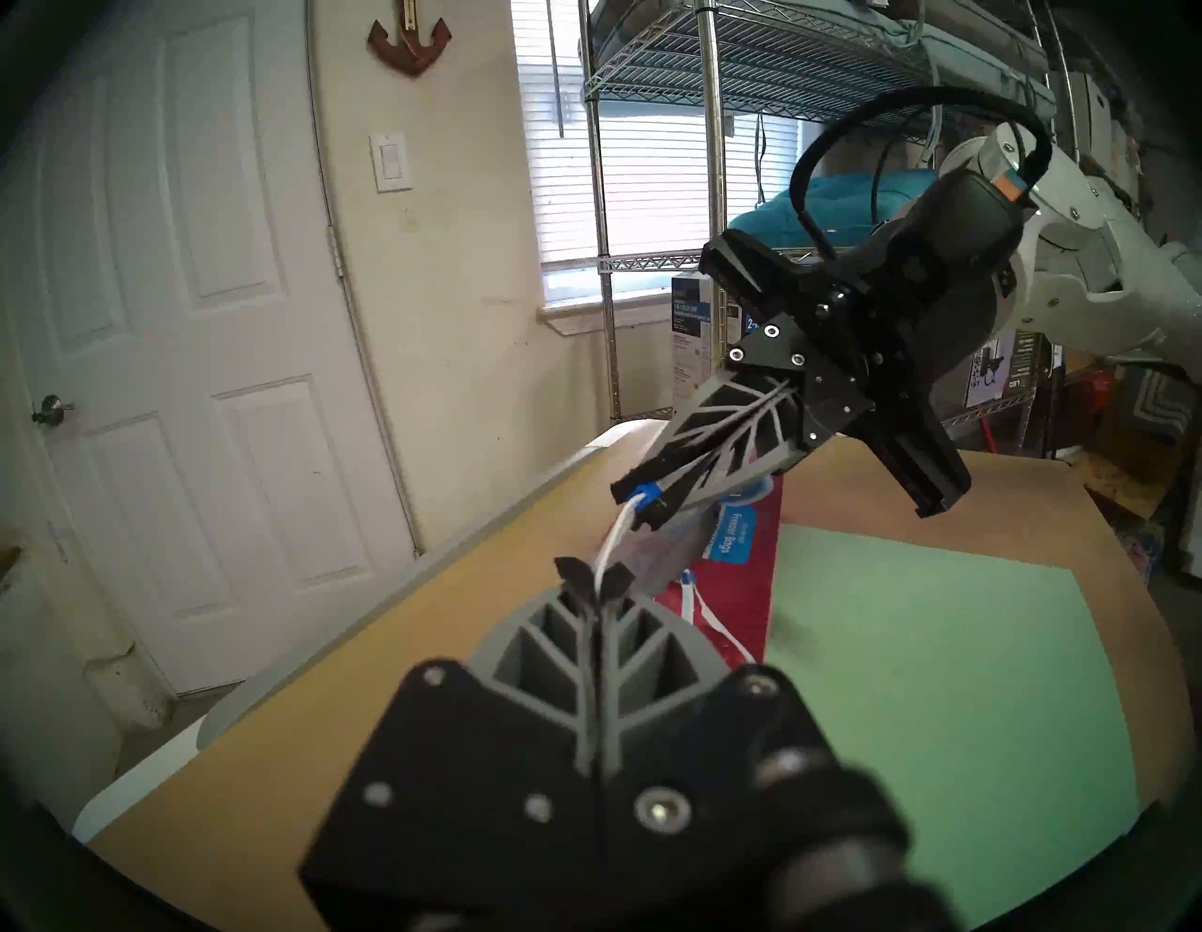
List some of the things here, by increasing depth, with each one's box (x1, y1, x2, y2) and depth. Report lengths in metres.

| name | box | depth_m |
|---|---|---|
| metal wire shelf | [582, 0, 930, 121] | 0.697 |
| wooden anchor decoration | [368, 0, 452, 77] | 0.744 |
| white light switch | [370, 132, 413, 193] | 0.829 |
| teal fabric | [729, 169, 937, 249] | 0.914 |
| white window blind | [511, 0, 800, 290] | 1.076 |

